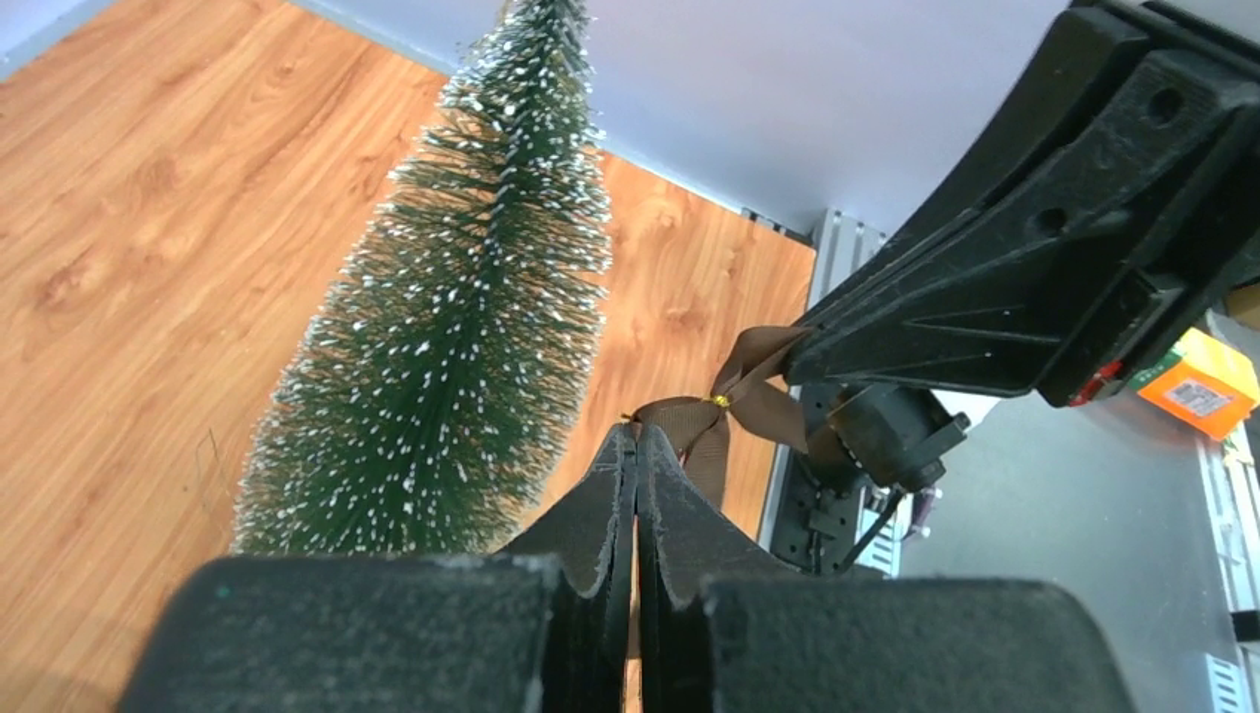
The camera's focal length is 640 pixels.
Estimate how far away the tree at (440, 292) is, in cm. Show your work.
Physical size ≈ 7.8 cm
Opposite edges: (355, 249), (589, 369)
Size in the image = √((589 - 355)² + (369 - 249)²) = 263 px
Distance = focal length × physical size / size in the image = 640 × 7.8 / 263 = 19.0 cm
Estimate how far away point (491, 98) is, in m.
0.17
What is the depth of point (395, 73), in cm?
63.7
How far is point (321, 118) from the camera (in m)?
0.59
